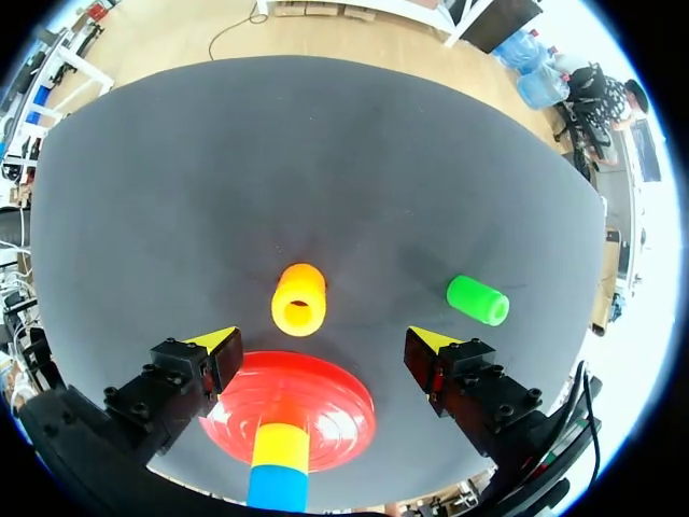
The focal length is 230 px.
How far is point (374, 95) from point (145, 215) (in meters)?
0.212

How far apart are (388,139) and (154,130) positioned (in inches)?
7.94

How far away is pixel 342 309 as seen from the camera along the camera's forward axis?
0.164 m

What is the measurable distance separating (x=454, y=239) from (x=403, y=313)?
0.073m

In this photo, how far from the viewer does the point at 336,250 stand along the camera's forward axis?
159 millimetres

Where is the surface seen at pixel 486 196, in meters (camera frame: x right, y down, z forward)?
(0.137, -0.049, 0.164)

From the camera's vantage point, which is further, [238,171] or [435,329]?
[435,329]

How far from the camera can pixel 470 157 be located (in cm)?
15.9

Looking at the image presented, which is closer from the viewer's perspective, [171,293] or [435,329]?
[171,293]

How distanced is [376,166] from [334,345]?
13.8cm

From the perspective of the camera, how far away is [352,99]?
14.7 centimetres

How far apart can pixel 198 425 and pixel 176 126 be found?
1.004ft

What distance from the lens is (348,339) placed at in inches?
6.58

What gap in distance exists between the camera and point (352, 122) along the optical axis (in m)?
0.149

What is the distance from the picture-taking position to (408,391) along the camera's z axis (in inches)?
7.06

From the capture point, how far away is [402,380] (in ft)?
0.580

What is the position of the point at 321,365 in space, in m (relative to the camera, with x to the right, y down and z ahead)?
(-0.008, 0.090, 0.163)

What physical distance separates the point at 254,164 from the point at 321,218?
0.062m

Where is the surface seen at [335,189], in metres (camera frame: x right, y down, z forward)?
(0.003, -0.043, 0.154)

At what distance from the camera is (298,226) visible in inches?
6.11
